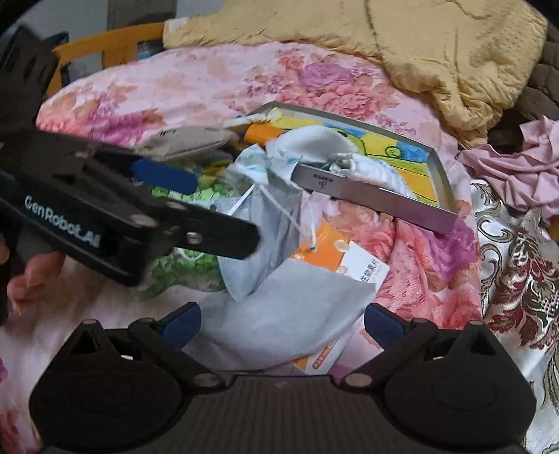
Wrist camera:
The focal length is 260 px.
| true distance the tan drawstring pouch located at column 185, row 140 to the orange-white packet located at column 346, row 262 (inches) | 7.8 |
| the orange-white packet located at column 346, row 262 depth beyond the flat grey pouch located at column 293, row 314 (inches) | 1.9 |
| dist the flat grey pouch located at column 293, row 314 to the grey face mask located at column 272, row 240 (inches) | 2.3 |
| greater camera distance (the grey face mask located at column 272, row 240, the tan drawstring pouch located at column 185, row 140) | tan drawstring pouch |
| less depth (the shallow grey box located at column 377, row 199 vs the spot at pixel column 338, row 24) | shallow grey box located at column 377, row 199 |
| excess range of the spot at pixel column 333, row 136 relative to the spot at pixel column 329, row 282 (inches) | 4.0 |
